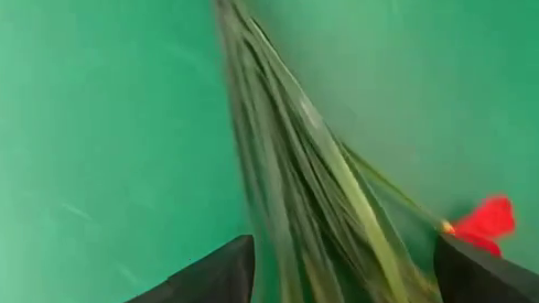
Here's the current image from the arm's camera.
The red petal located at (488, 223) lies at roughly 118 mm from the camera.
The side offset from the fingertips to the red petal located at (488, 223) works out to 49 mm to the right.
